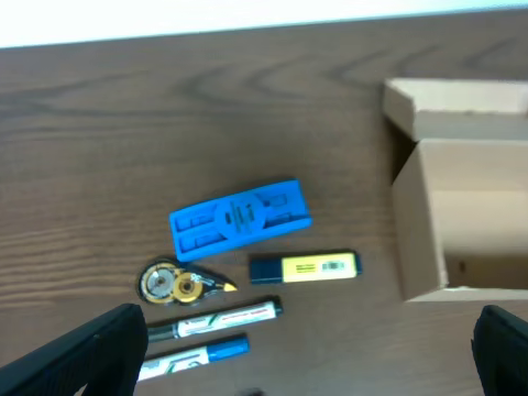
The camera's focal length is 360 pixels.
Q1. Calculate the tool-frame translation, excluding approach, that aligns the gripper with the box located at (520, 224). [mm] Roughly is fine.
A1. right: 250 mm and down: 138 mm

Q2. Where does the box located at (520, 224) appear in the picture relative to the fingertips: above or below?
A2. above

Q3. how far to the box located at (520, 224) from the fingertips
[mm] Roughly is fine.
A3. 406 mm

